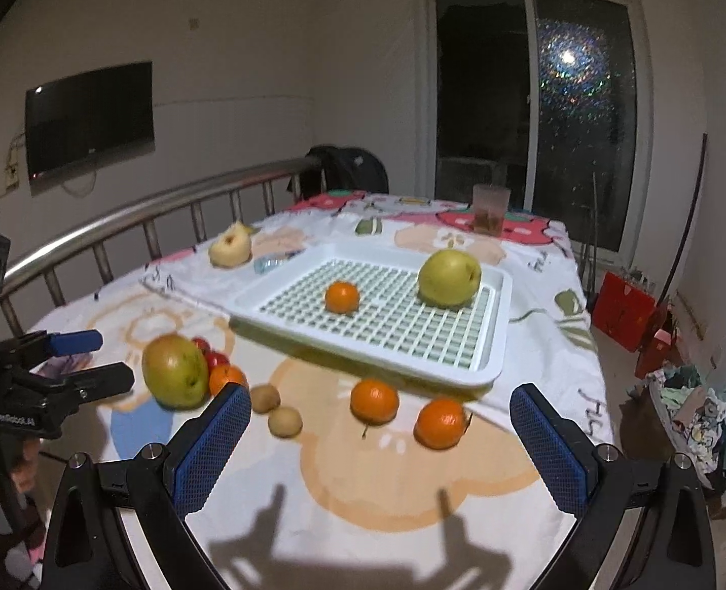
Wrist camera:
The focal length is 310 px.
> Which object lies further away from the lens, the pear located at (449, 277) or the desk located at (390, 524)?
The pear
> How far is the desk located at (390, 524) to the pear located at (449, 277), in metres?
Around 0.257 m
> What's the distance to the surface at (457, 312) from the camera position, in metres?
Around 0.368 m
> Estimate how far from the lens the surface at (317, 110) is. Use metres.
Around 2.252 m
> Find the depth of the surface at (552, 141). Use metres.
Around 1.562 m
